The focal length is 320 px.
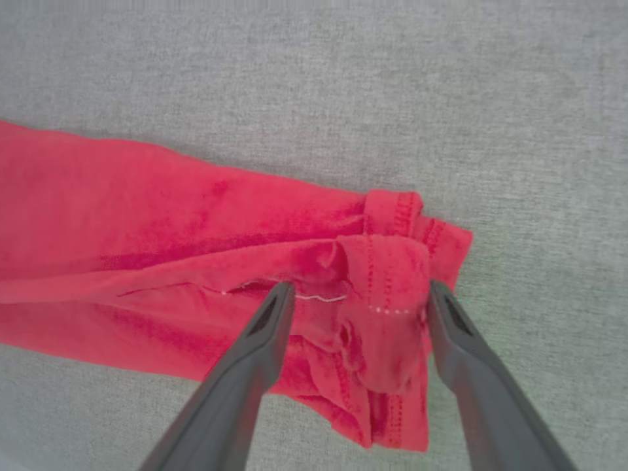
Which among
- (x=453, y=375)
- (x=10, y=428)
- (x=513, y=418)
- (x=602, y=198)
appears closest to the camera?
(x=513, y=418)

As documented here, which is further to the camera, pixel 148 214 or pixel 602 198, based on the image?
pixel 148 214

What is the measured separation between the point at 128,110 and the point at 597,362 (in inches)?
10.03

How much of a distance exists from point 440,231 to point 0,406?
1.003ft

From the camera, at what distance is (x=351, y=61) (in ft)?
0.495

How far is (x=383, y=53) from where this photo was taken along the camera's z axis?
14.7 centimetres

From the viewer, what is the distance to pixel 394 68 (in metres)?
0.145

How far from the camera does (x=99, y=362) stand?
0.181 metres

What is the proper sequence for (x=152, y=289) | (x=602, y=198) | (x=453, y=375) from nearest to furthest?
(x=453, y=375)
(x=602, y=198)
(x=152, y=289)

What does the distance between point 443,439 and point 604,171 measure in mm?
133

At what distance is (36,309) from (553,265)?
261mm

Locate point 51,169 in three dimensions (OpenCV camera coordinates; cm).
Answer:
(-14.0, -3.5, 18.5)

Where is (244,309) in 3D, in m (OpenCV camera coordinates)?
(-0.030, 0.032, 0.147)

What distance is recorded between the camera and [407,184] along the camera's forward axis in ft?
0.458

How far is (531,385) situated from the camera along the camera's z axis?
0.124 meters

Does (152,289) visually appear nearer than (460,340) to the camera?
No

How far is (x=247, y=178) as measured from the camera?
150 millimetres

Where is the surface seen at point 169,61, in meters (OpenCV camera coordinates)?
(-0.077, -0.093, 0.180)

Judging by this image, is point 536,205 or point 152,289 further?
point 152,289

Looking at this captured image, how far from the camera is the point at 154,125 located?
179 mm

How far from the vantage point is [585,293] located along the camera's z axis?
0.118m

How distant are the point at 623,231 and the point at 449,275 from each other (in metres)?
0.072

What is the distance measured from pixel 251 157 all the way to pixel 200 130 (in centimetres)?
3.2
